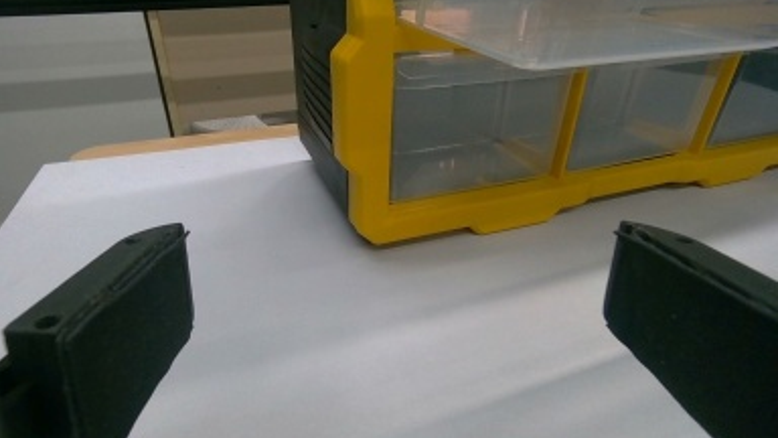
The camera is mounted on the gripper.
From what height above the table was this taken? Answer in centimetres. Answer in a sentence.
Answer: The camera is at 14.5 centimeters.
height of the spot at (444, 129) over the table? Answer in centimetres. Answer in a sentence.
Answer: Its height is 6.5 centimeters.
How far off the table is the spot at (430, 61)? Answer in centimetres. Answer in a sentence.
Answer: It's 10.3 centimeters up.
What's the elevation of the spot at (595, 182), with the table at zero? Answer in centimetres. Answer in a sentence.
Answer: Its height is 2.0 centimeters.
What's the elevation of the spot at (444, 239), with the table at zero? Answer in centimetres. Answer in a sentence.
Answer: It's 0.0 centimeters up.
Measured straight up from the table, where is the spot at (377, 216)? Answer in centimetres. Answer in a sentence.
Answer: It's 2.7 centimeters up.
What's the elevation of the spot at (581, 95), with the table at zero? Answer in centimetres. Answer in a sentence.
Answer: It's 7.7 centimeters up.
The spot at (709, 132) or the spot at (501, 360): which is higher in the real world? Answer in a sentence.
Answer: The spot at (709, 132) is higher.
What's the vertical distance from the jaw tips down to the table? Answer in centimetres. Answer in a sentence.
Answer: The tips are 8.1 centimeters up.
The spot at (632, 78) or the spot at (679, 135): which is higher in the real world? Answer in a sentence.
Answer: It's the spot at (632, 78).
